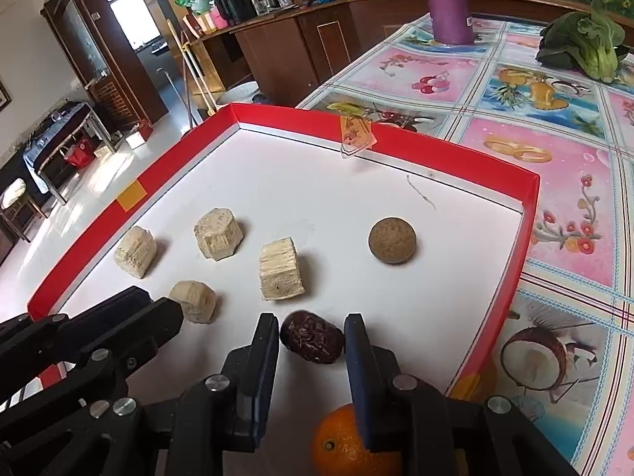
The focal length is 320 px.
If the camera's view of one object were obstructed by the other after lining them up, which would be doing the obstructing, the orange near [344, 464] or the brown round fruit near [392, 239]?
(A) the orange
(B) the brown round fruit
(A) the orange
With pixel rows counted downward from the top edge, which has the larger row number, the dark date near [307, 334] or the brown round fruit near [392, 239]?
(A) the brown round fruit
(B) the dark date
(B) the dark date
